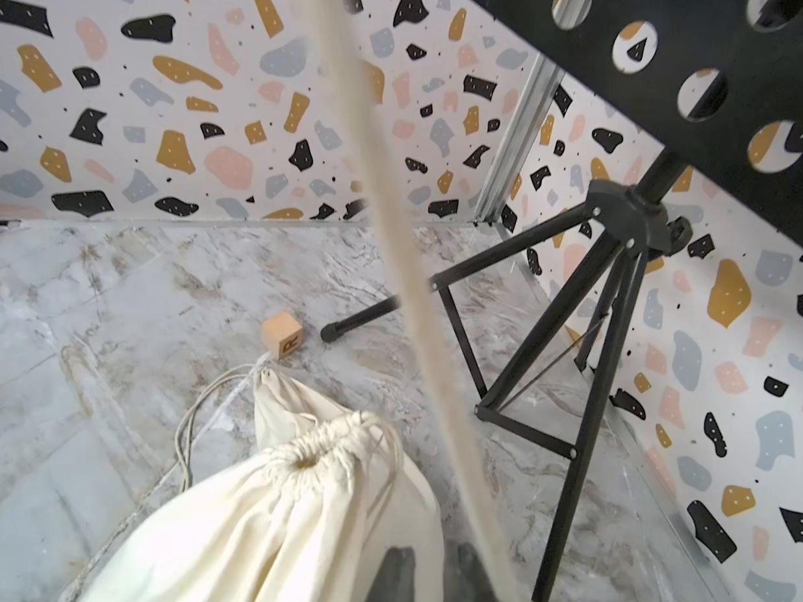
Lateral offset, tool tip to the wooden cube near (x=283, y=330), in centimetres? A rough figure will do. 15 centimetres left, roughly.
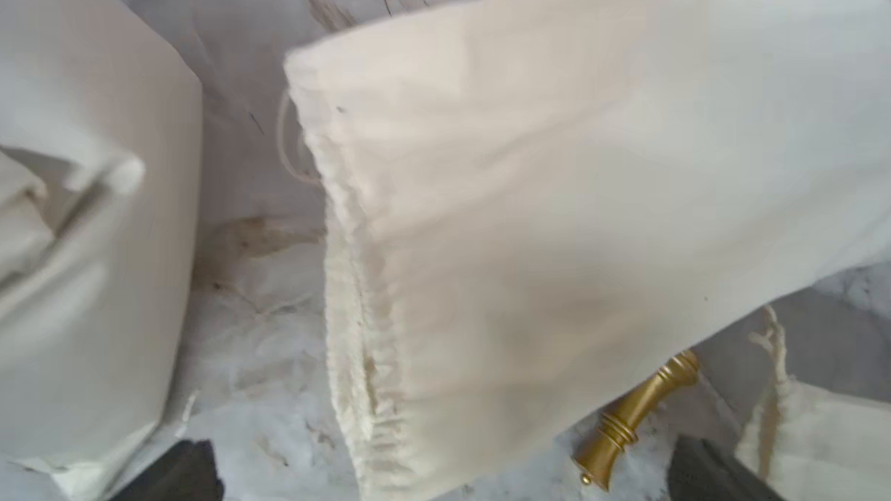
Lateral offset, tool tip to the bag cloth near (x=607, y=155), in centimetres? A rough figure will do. 6 centimetres right, roughly.
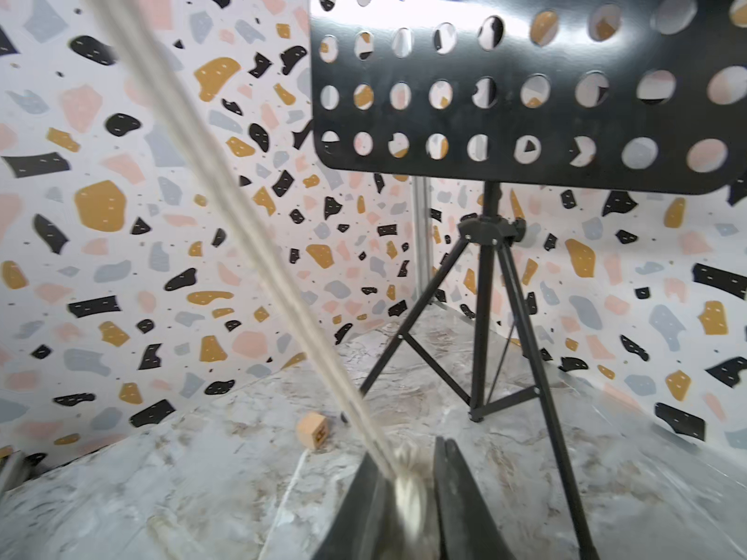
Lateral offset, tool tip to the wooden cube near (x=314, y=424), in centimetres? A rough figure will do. 14 centimetres left, roughly.
